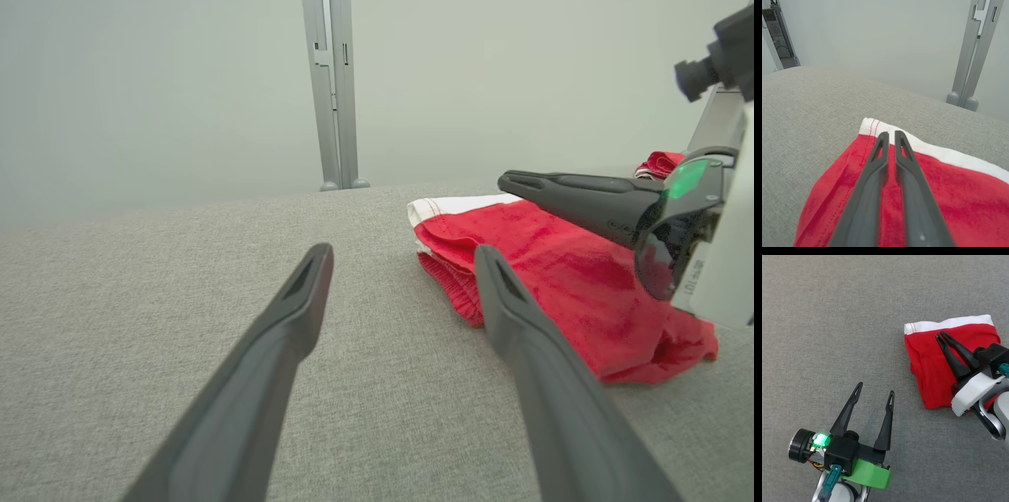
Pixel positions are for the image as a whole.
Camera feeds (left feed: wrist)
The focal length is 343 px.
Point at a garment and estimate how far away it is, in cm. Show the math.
Pixel: (577, 276)
Opposite edges: (413, 228), (718, 354)
Size in the image = √((718 - 413)² + (354 - 228)²) = 330 px
Real size ≈ 20.7 cm
Distance from the camera = focal length × real size / size in the image = 343 × 20.7 / 330 = 21.5 cm
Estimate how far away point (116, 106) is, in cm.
57.3
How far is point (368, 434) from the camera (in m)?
0.172
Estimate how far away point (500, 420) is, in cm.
17.8
